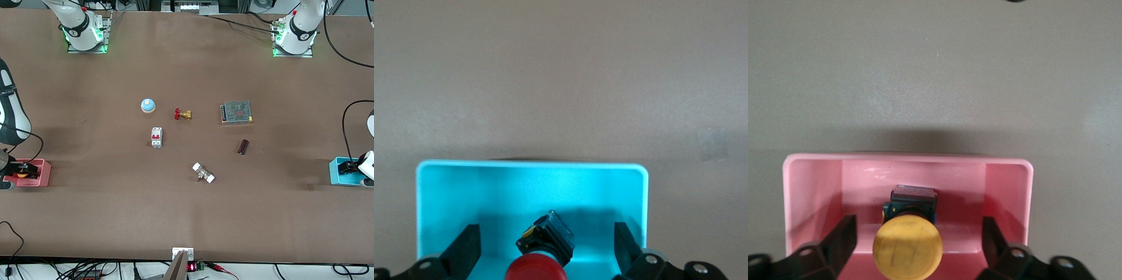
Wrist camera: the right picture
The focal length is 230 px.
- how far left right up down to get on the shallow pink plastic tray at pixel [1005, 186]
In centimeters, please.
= right 6.2 and up 2.5
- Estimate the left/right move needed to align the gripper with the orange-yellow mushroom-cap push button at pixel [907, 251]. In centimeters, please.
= left 0.5
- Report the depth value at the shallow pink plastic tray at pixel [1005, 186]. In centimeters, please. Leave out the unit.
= 16.7
